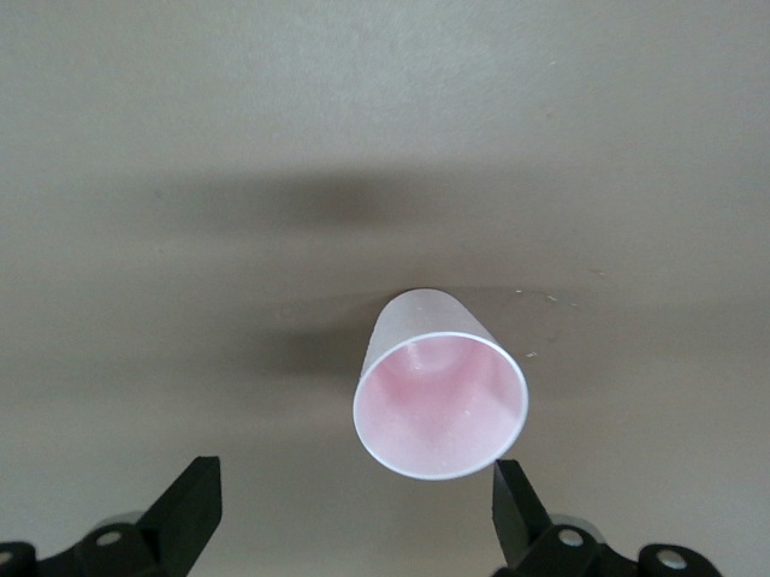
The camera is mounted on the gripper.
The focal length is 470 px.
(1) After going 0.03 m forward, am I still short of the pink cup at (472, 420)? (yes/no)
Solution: yes
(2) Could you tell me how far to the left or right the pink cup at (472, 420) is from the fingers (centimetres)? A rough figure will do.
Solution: Roughly 5 cm right.
